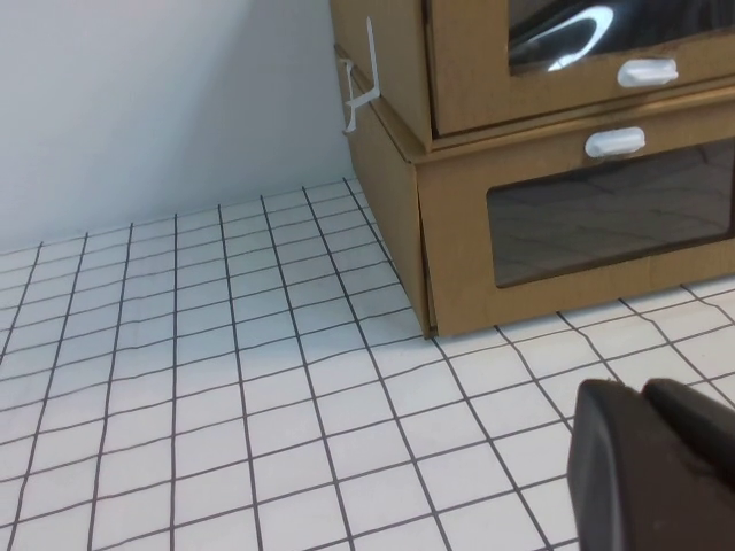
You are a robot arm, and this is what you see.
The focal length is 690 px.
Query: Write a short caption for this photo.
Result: A boxy piece of furniture stands against a plain wall on a surface marked with a grid.
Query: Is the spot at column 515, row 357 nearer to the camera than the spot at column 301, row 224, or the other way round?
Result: The spot at column 515, row 357 is the nearer one.
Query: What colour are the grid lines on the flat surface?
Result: Black
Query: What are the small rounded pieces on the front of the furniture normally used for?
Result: Pulling the doors or drawers open
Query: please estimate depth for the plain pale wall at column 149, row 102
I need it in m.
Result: Approximately 0.684 metres.
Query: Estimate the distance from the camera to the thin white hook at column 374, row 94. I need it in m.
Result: 0.534 metres, roughly.
